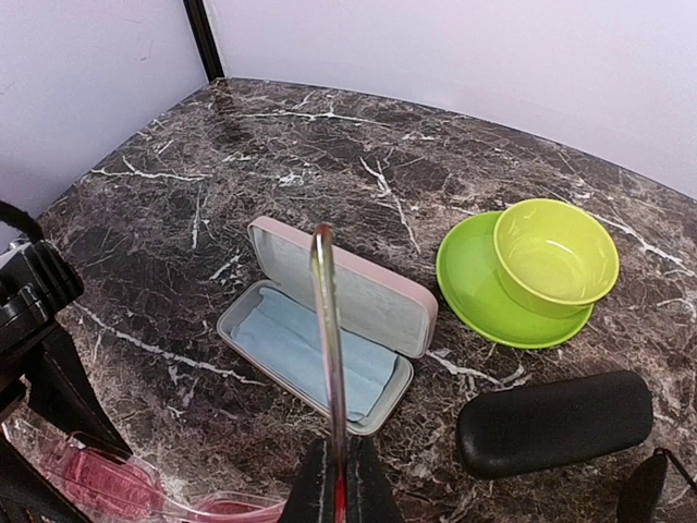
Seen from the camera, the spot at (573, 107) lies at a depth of 16.5 in.
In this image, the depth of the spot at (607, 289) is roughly 9.2 in.
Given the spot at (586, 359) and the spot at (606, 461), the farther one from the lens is the spot at (586, 359).
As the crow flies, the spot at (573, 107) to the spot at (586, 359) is 14.1 in.
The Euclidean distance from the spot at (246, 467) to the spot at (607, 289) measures 12.0 in.
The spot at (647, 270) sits 11.8 in from the camera.
